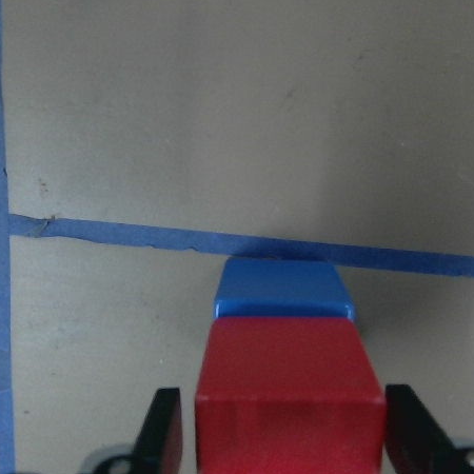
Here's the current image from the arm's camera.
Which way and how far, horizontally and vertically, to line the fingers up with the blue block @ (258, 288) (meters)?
Left by 0.007 meters, then up by 0.036 meters
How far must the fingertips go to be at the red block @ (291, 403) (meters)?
0.037 meters
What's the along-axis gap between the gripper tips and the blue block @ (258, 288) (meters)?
0.025 meters
